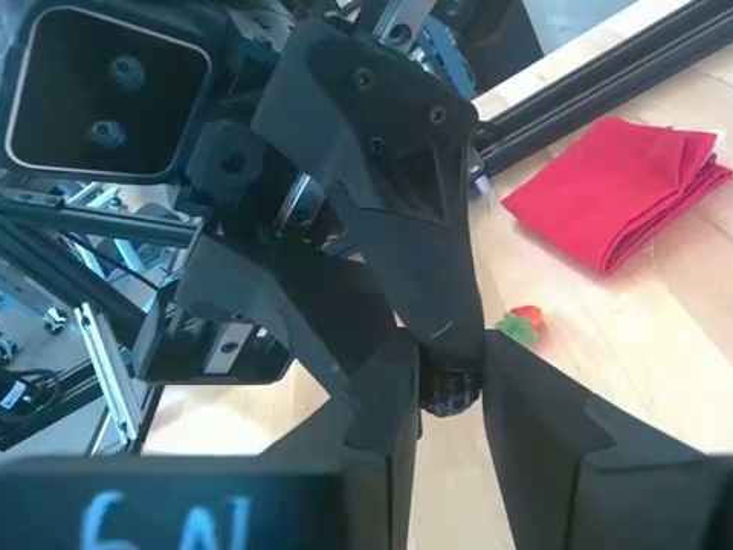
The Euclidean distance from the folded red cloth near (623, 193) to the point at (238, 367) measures 27 cm.
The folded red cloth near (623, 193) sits 32 cm from the camera.
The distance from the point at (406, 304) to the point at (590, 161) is 32 cm.
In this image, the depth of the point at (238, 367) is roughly 19 cm.
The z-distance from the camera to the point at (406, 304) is 11 cm.
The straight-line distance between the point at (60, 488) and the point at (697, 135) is 37 cm.
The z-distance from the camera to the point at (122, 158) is 14 cm.
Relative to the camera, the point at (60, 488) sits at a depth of 4 cm.
